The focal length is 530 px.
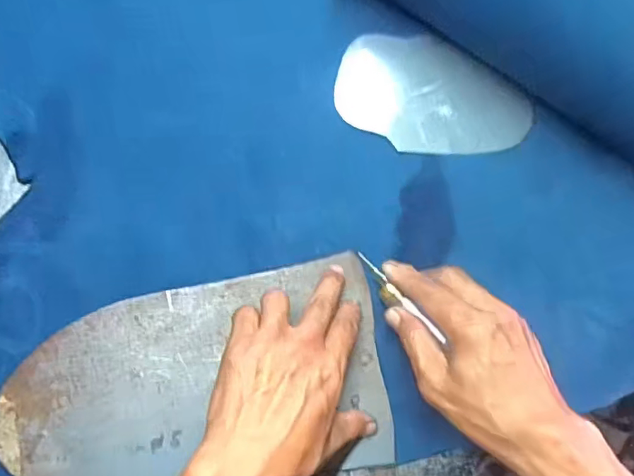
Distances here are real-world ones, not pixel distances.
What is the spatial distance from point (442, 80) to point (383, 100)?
0.162 feet

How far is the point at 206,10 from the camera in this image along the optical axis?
0.431 metres

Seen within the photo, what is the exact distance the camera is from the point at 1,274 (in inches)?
14.43

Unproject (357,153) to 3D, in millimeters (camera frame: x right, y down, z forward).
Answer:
(31, -66, 422)

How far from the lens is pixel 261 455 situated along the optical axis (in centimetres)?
27.9

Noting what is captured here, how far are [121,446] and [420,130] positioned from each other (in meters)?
0.331

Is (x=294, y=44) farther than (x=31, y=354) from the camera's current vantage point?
Yes

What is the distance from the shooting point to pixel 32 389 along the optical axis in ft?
1.200

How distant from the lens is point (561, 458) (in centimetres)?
29.2

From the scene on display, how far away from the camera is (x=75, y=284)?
14.89 inches

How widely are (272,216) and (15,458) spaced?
0.829ft

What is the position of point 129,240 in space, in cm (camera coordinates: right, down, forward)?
(-14.1, 0.2, 39.0)

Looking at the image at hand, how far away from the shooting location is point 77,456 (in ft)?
1.189

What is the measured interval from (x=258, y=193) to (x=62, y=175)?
14.8 centimetres

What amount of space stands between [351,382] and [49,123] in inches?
11.94

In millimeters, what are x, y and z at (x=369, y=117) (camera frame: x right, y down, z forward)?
(41, -95, 428)

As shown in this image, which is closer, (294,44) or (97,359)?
(97,359)

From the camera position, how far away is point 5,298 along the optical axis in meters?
0.364

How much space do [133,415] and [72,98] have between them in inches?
9.63

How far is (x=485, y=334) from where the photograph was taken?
31.5 centimetres
